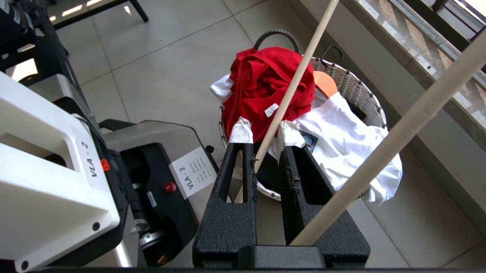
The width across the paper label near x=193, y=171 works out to 9.7 cm.
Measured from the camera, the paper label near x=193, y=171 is 61.4 cm away.
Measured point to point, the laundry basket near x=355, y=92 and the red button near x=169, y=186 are 49.8 cm apart.
